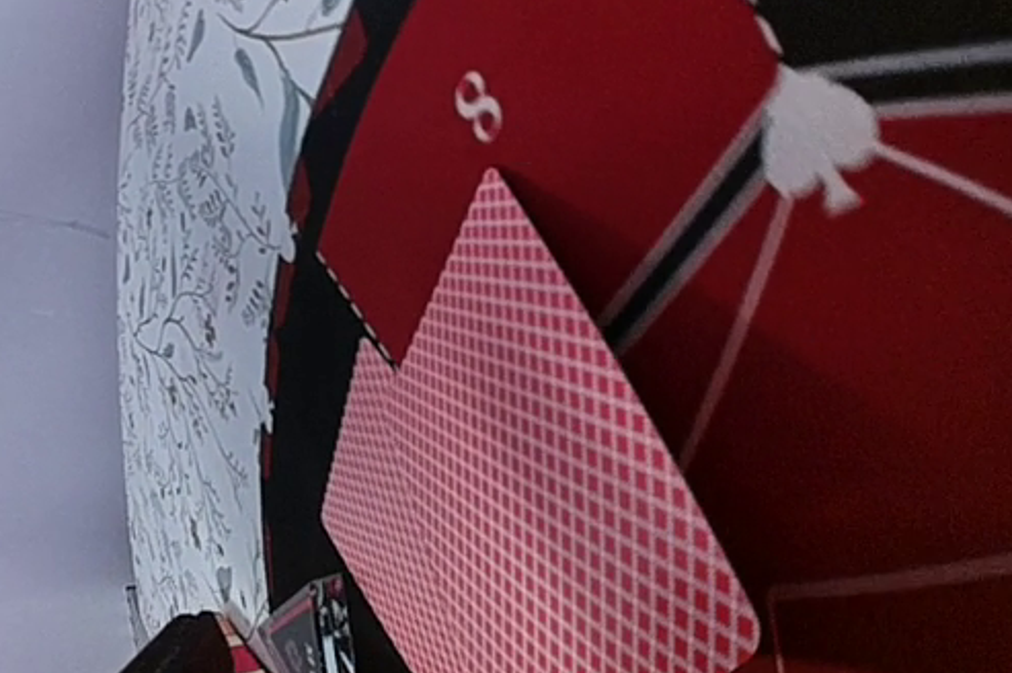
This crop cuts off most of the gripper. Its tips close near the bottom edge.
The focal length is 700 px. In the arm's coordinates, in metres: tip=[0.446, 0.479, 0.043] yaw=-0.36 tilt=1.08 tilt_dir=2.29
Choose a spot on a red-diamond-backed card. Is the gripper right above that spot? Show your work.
Red-diamond-backed card: pixel (598, 610)
Where the gripper would land: (542, 603)
Offset right in the picture ≈ 0.014 m
Offset up in the picture ≈ 0.004 m
Picture right, in the arm's axes = (cos(yaw), sin(yaw)) = (cos(-0.36), sin(-0.36)) = (0.936, -0.352)
Picture up, in the arm's axes = (-sin(yaw), cos(yaw)) = (0.352, 0.936)
Move = offset right × picture right + offset up × picture up = 0.014 × (0.936, -0.352) + 0.004 × (0.352, 0.936) = (0.015, -0.001) m
New position = tip + move = (0.446, 0.479) + (0.015, -0.001) = (0.461, 0.478) m
Distance to move = √(0.015² + (-0.001)²) = 0.015 m
Lined up (within 0.02 m)? 0.015 < 0.02, so yes
